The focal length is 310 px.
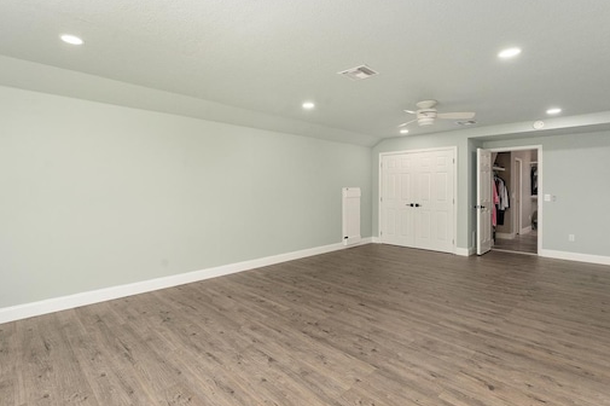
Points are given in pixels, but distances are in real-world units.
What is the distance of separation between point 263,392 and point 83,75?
351 centimetres

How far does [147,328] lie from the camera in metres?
3.08

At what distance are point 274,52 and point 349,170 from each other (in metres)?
4.93

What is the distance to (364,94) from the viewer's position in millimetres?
4133

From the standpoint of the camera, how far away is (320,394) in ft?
7.12

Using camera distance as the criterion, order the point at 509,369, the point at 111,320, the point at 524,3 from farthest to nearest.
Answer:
the point at 111,320, the point at 509,369, the point at 524,3

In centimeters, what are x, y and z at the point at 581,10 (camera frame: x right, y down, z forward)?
(187, -132, 223)

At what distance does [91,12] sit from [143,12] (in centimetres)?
36

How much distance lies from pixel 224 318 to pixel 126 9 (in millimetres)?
2927

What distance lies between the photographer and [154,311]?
3.50 meters

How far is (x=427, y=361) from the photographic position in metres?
2.63

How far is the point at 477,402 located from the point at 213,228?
3882 mm

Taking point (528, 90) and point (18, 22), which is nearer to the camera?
point (18, 22)

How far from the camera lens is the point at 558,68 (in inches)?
130

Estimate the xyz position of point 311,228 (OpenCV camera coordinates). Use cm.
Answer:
(10, 53, 659)

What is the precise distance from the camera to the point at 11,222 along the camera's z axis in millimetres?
3135

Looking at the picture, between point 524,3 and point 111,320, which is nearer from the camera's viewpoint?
point 524,3

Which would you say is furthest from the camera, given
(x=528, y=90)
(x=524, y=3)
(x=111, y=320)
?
(x=528, y=90)

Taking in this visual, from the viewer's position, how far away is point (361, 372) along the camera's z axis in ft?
8.02

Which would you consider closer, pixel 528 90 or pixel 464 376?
pixel 464 376

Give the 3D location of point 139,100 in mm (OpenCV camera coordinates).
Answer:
(-2137, -1316, 3824)

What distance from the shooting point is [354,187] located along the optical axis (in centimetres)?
760

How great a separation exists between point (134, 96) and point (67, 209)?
5.19 feet
